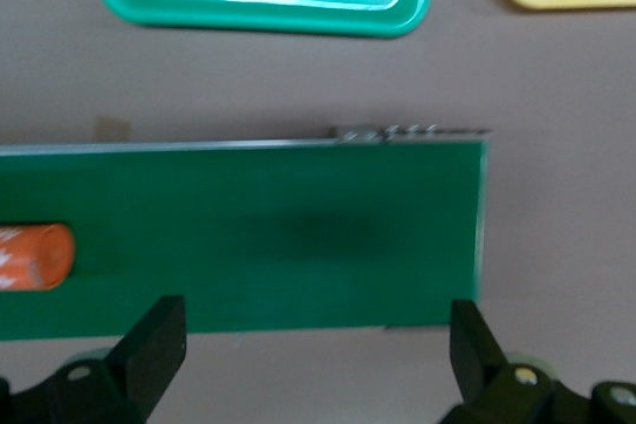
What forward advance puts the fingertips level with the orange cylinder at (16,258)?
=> Something like 13.3cm.
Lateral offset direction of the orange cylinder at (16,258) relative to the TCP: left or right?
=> Should be left.
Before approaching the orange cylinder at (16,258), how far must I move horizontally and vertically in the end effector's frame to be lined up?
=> You'd move 21.0cm left and 3.0cm down.
